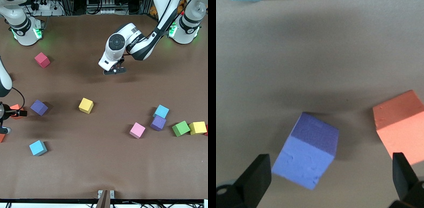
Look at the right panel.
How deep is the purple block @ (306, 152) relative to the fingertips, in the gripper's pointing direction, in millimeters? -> 80
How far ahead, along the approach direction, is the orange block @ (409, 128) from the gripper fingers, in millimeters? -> 61
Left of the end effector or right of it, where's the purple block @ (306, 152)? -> left
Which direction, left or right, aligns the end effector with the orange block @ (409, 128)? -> right
